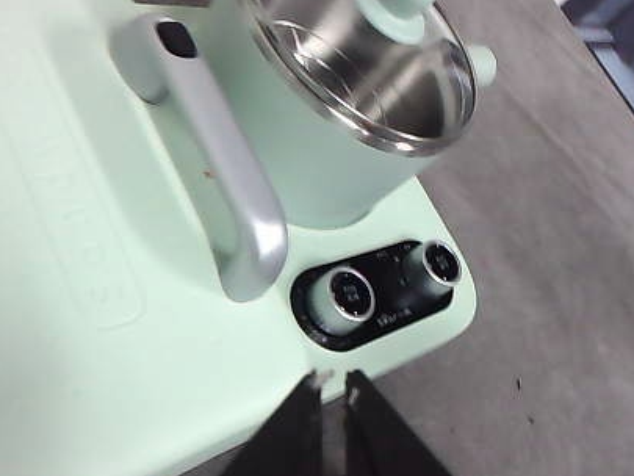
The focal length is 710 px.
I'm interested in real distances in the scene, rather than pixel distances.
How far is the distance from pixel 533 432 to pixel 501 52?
0.456m

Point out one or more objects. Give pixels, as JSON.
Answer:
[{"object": "lid", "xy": [354, 28]}]

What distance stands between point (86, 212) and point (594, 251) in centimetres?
54.0

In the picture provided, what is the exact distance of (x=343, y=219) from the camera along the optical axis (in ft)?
1.363

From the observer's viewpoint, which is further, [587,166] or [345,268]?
[587,166]

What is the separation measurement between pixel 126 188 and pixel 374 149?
0.123 metres

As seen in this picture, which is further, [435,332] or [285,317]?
[435,332]

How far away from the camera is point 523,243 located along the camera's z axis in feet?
2.069

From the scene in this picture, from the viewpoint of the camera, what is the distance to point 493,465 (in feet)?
1.567

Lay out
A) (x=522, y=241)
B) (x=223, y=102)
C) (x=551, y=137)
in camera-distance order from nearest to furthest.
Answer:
(x=223, y=102)
(x=522, y=241)
(x=551, y=137)

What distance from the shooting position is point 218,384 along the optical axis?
29.4 cm

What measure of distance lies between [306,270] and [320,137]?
0.256 ft

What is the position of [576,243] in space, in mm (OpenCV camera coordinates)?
(251, 5, 681)

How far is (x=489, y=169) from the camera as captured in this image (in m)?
0.661

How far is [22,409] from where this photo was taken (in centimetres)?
24.8

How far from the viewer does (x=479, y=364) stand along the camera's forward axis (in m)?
0.520

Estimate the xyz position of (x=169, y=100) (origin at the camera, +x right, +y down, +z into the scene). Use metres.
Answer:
(-0.068, -0.064, 0.330)

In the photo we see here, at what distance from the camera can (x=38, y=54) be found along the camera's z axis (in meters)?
0.326
